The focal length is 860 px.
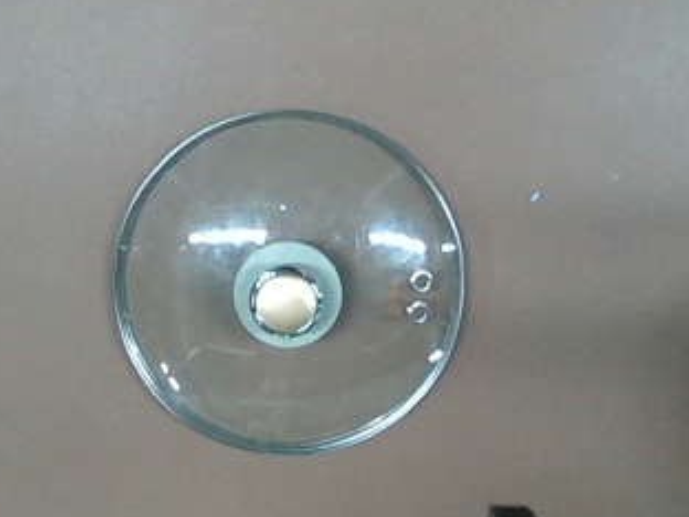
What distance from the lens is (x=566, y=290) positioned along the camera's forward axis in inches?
23.62

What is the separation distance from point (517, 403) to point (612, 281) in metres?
0.106

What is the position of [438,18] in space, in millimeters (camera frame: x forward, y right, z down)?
(569, 62, -160)

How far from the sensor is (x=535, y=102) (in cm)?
58.0

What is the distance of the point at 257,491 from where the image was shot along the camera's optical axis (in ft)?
2.015

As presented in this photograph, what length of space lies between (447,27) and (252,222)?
0.184m

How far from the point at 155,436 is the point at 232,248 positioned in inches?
5.77

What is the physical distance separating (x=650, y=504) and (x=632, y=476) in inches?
0.99

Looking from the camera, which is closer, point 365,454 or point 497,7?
point 497,7

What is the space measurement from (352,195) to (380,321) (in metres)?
0.089

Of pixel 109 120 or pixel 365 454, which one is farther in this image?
pixel 365 454

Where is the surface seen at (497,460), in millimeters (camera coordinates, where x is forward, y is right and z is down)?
(616, 107, 142)

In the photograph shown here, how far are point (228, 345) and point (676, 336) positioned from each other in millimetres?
310

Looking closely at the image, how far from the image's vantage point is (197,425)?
602 millimetres

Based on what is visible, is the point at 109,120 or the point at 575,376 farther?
the point at 575,376

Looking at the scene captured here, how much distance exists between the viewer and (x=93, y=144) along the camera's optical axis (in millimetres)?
573

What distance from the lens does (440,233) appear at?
0.589 metres

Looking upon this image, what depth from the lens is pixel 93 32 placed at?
0.561 m

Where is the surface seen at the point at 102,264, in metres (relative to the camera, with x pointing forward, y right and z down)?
(0.585, -0.168, 0.004)

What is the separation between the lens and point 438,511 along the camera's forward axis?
62.0 centimetres

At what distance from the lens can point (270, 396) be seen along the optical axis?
60.3cm
